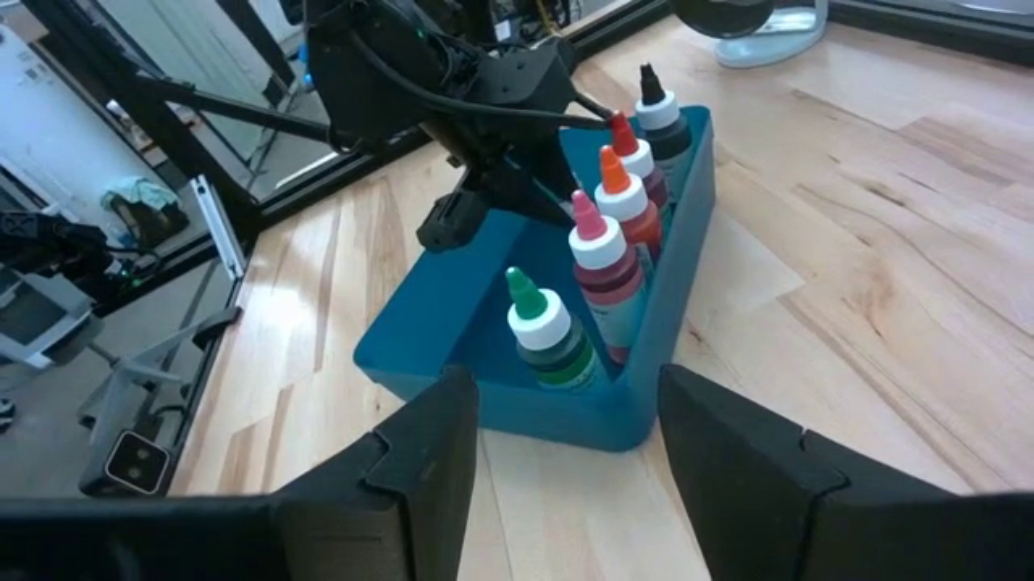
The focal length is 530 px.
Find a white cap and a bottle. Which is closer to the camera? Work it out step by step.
White cap: at (540, 331), depth ≈ 24.2 cm
Bottle: at (608, 273), depth ≈ 27.2 cm
Comparison: 24.2 < 27.2
Closer: white cap
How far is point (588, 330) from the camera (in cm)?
36.4
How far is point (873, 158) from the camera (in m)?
0.368
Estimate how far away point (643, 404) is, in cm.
26.9
